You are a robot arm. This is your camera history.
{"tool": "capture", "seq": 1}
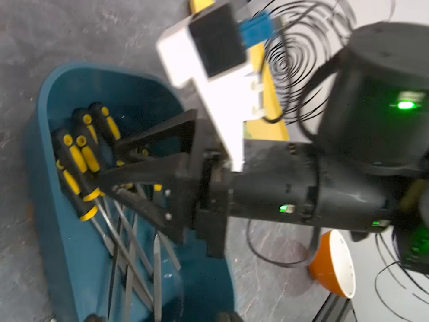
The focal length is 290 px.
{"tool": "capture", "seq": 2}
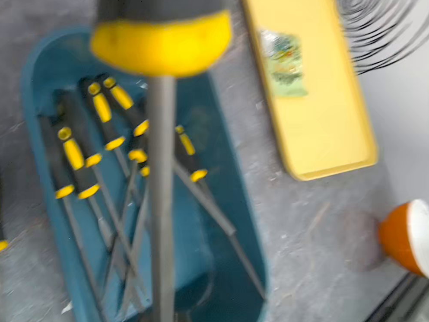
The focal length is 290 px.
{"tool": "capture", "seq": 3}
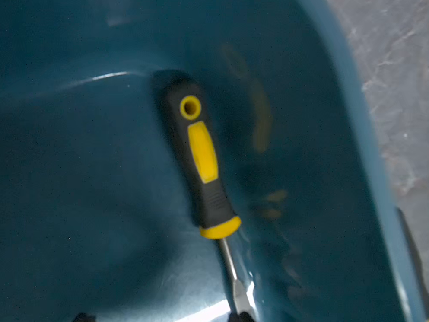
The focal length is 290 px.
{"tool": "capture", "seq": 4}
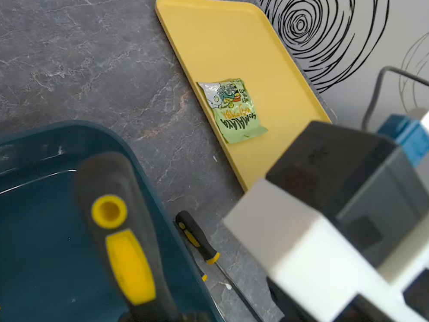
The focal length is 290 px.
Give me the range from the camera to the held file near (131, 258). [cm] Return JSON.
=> {"result_cm": 7.6}
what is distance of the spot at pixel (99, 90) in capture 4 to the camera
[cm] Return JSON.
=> {"result_cm": 33.9}
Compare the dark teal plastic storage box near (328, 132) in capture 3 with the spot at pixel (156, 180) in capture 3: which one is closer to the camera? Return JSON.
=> {"result": "dark teal plastic storage box near (328, 132) in capture 3"}
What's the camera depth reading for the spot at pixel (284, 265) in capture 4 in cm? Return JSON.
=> {"result_cm": 7.8}
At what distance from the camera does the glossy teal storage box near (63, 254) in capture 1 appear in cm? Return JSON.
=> {"result_cm": 16.4}
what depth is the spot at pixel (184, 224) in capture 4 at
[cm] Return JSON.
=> {"result_cm": 31.4}
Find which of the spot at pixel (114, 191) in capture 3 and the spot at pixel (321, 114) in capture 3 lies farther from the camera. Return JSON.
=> {"result": "spot at pixel (114, 191) in capture 3"}
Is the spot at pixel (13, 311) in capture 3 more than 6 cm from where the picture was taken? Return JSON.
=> {"result": true}
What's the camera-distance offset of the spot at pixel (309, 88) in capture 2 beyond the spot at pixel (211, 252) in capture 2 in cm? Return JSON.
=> {"result_cm": 20.6}
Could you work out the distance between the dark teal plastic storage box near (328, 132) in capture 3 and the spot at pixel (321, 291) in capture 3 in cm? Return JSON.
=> {"result_cm": 5.6}
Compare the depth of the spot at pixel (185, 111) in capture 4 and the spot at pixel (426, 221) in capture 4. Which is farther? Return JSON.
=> {"result": "spot at pixel (185, 111) in capture 4"}
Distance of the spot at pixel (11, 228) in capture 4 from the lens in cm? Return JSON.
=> {"result_cm": 22.1}
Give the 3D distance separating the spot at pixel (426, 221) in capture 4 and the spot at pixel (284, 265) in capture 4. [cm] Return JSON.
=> {"result_cm": 4.4}
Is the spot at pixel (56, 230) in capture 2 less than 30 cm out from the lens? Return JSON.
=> {"result": true}
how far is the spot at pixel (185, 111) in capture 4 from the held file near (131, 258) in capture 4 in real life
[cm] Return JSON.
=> {"result_cm": 34.3}
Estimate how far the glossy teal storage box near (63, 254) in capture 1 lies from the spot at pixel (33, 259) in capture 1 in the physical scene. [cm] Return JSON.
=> {"result_cm": 6.2}
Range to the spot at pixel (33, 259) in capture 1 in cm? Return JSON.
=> {"result_cm": 20.1}
